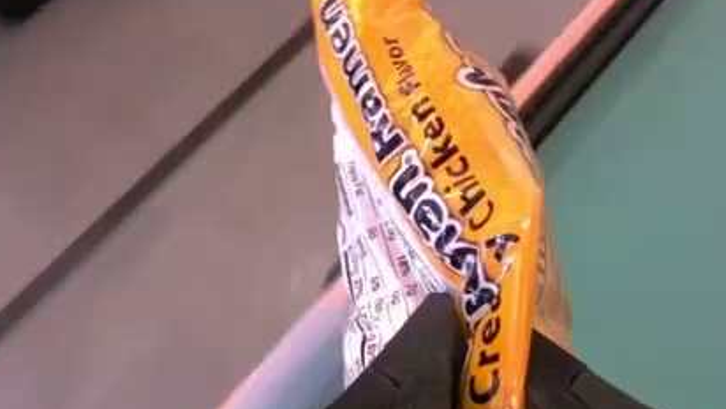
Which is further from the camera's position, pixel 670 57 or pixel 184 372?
pixel 184 372

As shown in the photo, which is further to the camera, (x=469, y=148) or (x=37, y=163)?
(x=37, y=163)

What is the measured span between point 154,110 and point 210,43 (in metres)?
0.282

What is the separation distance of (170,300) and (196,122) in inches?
21.38

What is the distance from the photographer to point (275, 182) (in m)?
1.498

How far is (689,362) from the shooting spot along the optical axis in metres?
0.253

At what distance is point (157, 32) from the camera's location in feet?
6.386

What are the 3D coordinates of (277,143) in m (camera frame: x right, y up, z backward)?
(-0.226, 0.162, -1.563)

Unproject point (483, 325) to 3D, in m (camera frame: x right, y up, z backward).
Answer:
(0.019, -0.019, -0.086)

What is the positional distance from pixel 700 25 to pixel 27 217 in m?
1.776

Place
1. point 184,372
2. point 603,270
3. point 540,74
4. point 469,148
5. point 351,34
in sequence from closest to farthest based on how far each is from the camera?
1. point 469,148
2. point 351,34
3. point 603,270
4. point 540,74
5. point 184,372

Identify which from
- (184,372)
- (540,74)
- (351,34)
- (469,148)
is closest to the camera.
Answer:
(469,148)

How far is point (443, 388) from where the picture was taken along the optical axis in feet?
0.223

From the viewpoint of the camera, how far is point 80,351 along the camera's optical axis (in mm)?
1412

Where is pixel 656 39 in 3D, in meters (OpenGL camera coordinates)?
(0.185, 0.104, -0.348)

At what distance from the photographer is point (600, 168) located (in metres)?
0.315

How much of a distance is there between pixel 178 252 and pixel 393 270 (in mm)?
1448

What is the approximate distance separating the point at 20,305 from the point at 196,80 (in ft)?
2.575

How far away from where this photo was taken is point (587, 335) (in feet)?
0.896

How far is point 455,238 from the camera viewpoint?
96 millimetres

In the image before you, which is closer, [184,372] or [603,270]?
[603,270]

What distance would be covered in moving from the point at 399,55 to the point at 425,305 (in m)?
0.051

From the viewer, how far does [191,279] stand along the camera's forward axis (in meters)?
1.426
